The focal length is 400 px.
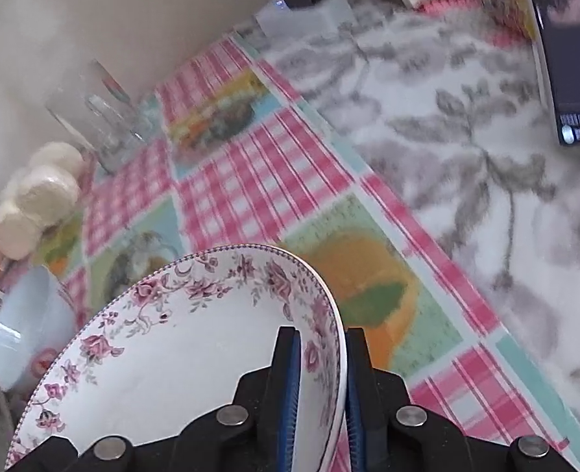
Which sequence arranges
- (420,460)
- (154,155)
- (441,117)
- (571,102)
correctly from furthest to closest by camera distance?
(154,155), (441,117), (571,102), (420,460)

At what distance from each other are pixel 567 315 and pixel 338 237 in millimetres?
132

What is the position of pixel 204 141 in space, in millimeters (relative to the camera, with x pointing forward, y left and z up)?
(362, 81, 88)

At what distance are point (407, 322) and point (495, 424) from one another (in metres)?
0.065

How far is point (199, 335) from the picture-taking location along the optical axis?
17.7 cm

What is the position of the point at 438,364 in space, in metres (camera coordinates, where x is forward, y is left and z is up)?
(0.162, -0.065, -0.057)

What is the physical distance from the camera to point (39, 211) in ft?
1.396

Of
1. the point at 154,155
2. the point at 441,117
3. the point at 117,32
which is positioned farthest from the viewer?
the point at 117,32

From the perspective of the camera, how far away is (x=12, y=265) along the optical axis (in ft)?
1.558

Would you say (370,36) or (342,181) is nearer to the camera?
(342,181)

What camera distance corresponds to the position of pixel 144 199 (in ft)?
1.179

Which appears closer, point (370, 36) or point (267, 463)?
point (267, 463)

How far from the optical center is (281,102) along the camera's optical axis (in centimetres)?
34.0

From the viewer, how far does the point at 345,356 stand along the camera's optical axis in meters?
0.104

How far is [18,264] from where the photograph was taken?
0.460m

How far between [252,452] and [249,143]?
282mm

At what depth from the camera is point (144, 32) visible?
532mm

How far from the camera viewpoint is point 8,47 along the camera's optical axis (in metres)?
0.454

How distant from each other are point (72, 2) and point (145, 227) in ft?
1.362

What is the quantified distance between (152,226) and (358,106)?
0.196 meters

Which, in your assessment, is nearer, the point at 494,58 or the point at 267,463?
the point at 267,463

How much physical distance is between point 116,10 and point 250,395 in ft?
2.001

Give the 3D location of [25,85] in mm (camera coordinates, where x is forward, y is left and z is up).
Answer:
(504, 428, 238)
